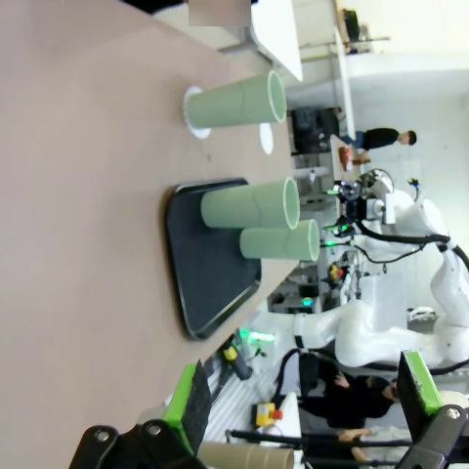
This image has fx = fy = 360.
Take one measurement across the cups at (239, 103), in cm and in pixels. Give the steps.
True size: about 18.1 cm
Endpoints: (183, 115), (285, 94)
Size in pixels = sqrt((285 - 183)^2 + (115 - 94)^2) = 104 px
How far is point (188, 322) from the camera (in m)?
0.55
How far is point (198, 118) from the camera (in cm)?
58.6
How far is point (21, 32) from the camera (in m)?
0.26
